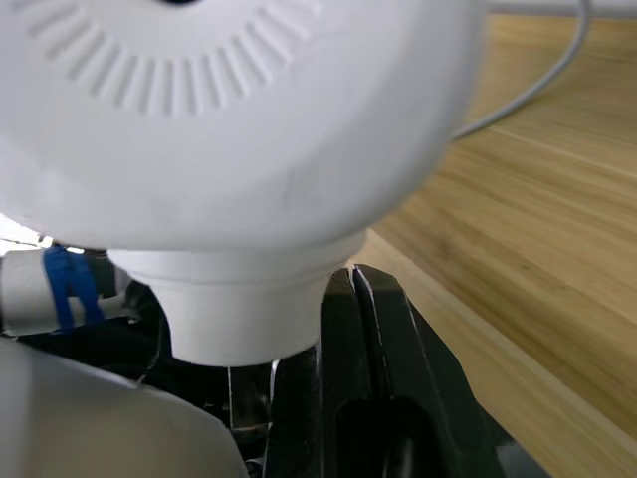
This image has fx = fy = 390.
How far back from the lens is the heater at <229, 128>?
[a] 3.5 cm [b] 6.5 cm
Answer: [b]
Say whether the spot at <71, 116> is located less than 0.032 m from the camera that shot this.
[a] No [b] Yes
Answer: [a]
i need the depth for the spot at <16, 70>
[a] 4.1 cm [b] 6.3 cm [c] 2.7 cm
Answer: [b]
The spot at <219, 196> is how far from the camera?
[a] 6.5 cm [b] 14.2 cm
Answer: [a]
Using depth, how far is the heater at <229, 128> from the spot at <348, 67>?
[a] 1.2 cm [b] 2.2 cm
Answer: [b]
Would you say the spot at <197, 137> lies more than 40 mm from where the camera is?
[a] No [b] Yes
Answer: [b]
